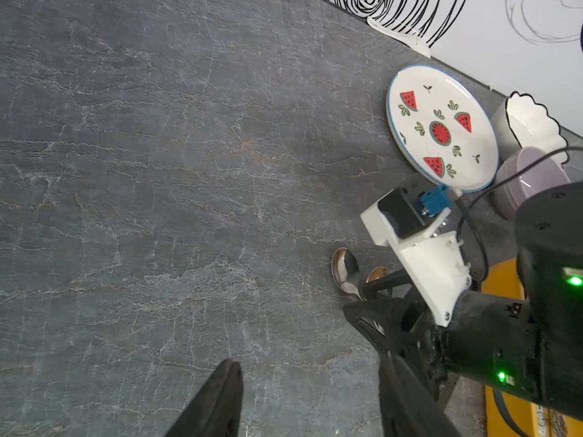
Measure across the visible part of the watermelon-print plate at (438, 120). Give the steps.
Actual span ~ 20.3 cm
Edge pixels: (395, 76), (488, 183)
Span in pixels = sqrt((488 - 395)**2 + (183 - 76)**2) = 142 px
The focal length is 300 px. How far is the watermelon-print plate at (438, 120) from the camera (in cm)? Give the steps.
Depth = focal length * actual span / span in pixels = 300 * 20.3 / 142 = 42.9 cm
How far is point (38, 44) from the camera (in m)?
0.293
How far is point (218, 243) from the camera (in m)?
0.290
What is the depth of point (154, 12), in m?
0.355
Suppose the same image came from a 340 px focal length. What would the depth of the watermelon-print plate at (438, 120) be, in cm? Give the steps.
Depth = focal length * actual span / span in pixels = 340 * 20.3 / 142 = 48.6 cm
